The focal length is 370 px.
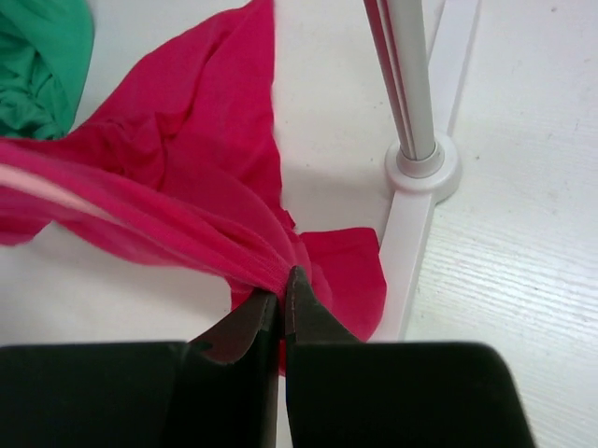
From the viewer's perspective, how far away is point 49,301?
40.8cm

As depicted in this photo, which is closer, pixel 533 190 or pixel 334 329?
pixel 334 329

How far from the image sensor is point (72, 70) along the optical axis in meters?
0.51

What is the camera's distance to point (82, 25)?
0.53m

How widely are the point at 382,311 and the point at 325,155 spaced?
155 mm

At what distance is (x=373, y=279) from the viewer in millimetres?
283

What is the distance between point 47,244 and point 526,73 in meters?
0.53

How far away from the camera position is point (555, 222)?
0.884 feet

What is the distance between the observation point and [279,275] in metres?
0.13

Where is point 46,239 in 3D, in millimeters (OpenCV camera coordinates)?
(-307, 15, 440)

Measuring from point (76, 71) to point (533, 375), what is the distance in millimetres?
624

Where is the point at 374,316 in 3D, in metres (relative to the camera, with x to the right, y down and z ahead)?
(0.054, 0.066, 0.270)

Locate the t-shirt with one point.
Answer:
[234, 247]

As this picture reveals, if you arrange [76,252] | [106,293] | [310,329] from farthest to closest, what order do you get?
[76,252] → [106,293] → [310,329]

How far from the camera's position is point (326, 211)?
1.088 ft

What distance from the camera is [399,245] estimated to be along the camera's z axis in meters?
0.28

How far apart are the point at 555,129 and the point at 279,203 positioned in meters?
0.23

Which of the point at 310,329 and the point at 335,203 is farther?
the point at 335,203

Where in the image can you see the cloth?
(56, 201)
